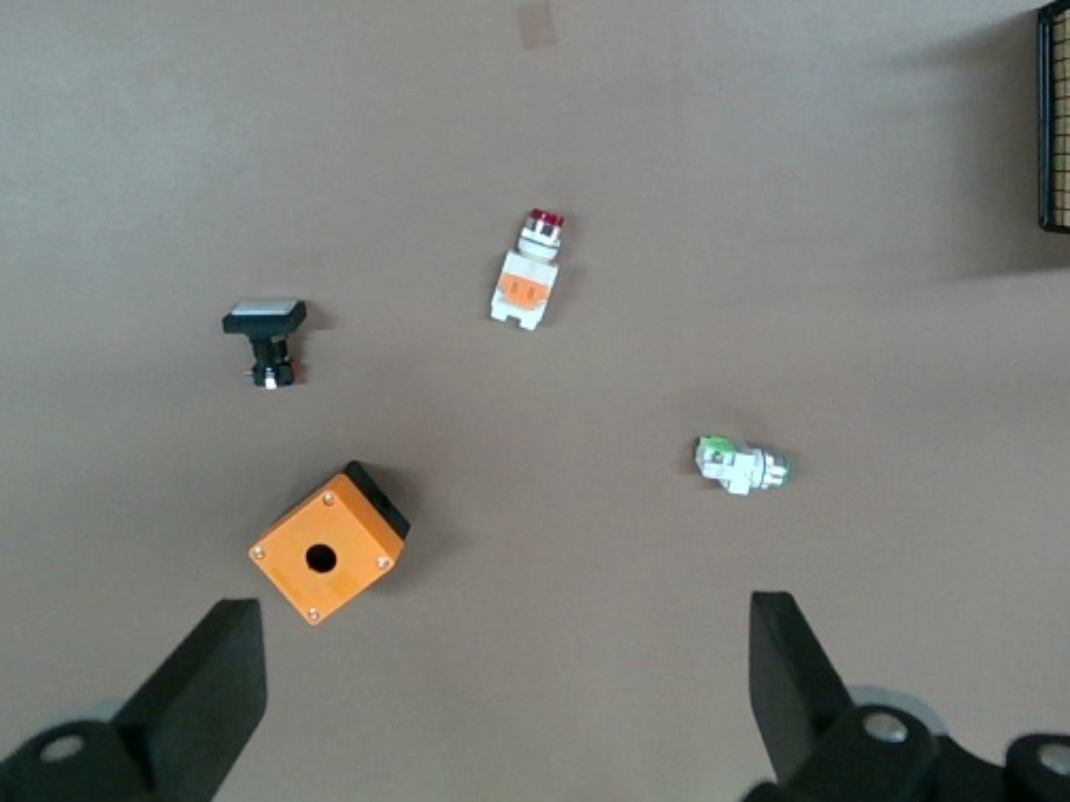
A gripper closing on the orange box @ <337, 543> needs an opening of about 9.4 centimetres.
